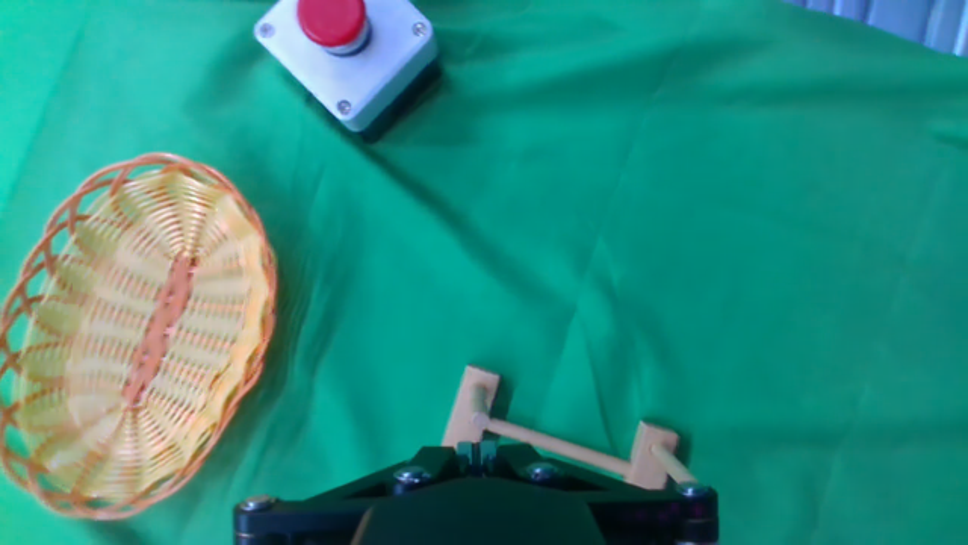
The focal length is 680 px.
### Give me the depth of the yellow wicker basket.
Relative to the camera, the yellow wicker basket sits at a depth of 16.6 inches.

